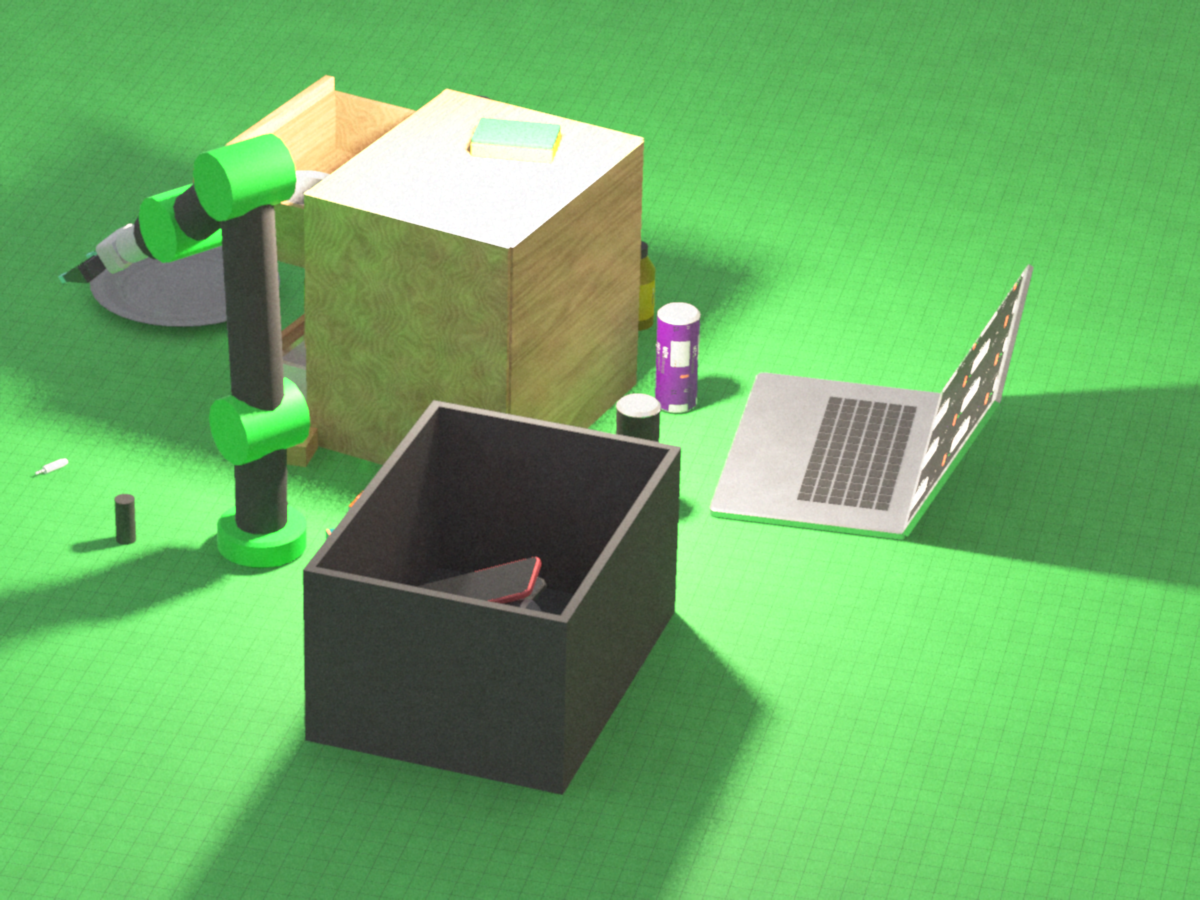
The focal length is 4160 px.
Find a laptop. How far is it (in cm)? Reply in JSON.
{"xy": [862, 441], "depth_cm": 515.8}
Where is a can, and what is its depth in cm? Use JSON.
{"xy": [677, 357], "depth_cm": 518.8}
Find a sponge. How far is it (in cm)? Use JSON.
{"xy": [516, 140], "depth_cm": 506.2}
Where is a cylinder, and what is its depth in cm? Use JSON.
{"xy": [125, 519], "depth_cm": 490.8}
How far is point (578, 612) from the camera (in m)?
4.423
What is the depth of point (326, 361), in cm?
507.4
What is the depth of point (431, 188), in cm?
499.8
